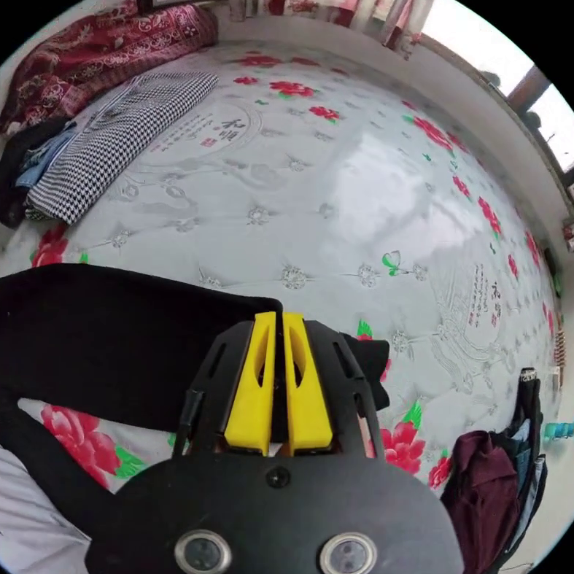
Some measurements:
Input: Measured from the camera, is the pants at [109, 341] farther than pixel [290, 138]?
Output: no
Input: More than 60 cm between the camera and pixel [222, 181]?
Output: no
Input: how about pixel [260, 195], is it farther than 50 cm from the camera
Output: no
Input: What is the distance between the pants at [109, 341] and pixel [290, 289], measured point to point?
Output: Around 26.8 cm, point to point.
